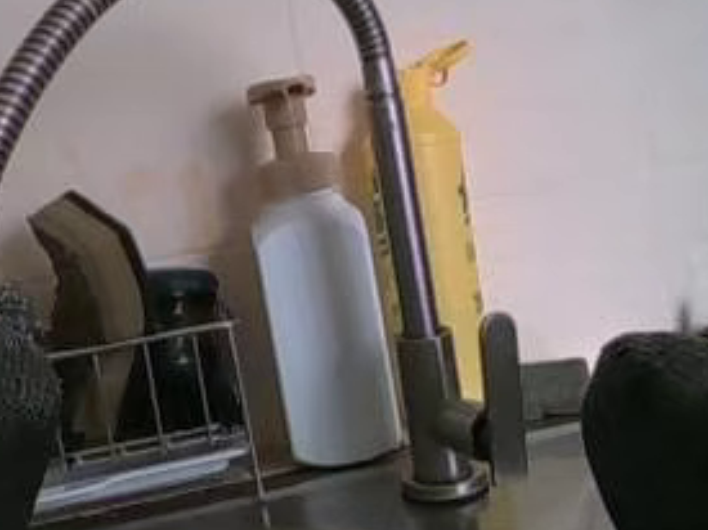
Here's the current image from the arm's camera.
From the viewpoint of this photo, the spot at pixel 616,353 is 10.1 centimeters away.
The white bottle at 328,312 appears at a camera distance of 49.3 centimeters.
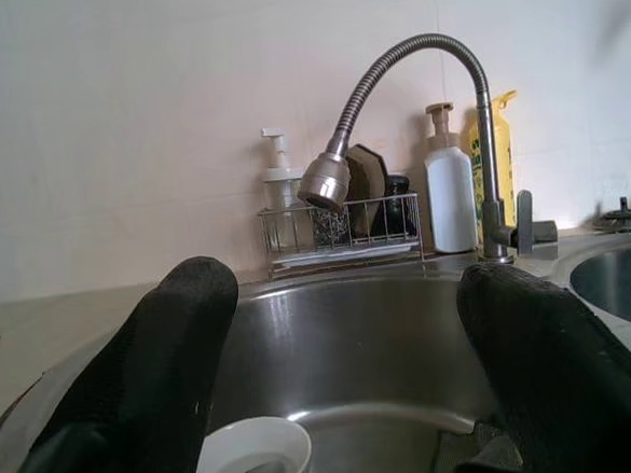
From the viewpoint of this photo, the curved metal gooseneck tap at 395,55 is 40.5 centimeters away.
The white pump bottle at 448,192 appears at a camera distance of 53.6 centimeters.
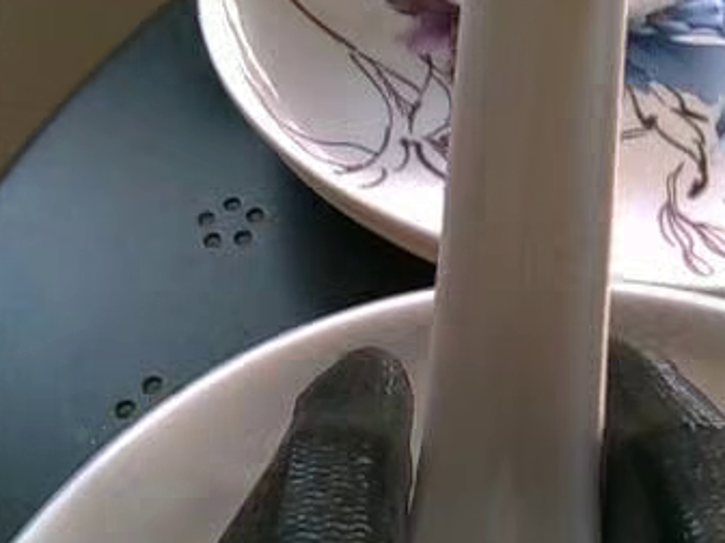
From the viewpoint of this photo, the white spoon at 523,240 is 9.4 centimeters away.
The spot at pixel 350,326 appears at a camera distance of 13.4 centimeters.
